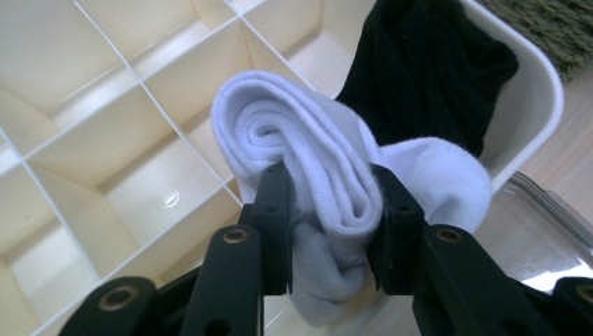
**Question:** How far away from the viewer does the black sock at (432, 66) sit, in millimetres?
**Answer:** Roughly 113 mm.

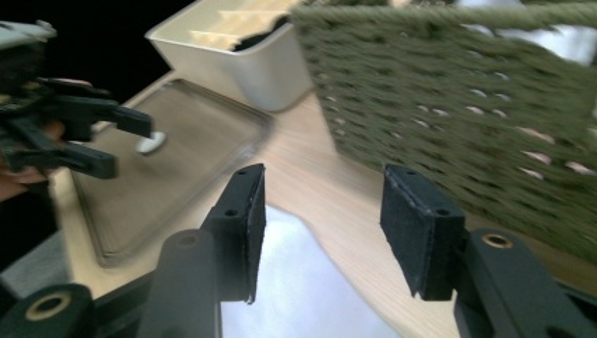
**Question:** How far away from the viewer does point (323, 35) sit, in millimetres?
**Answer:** Roughly 171 mm.

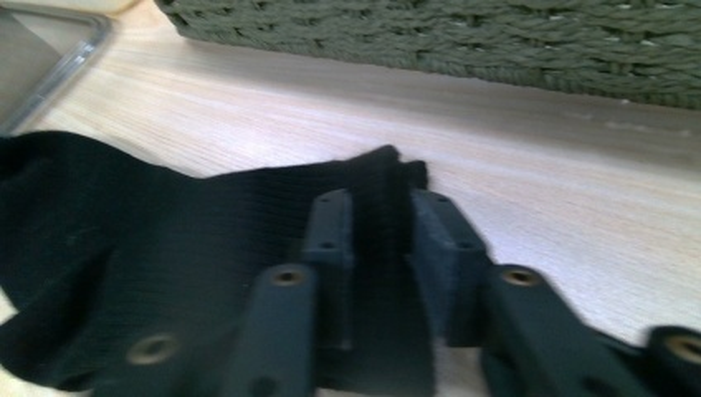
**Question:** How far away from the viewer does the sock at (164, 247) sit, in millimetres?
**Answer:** Roughly 133 mm.

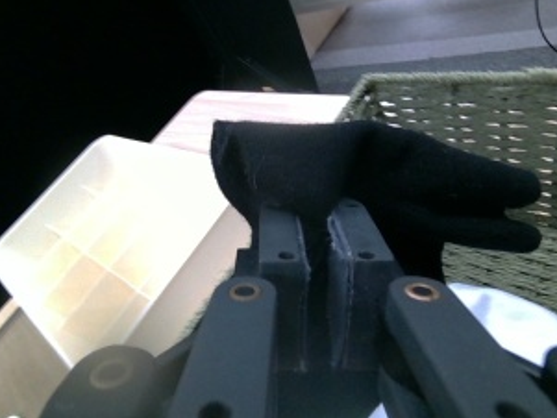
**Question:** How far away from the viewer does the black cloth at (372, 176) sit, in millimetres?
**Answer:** Roughly 111 mm.

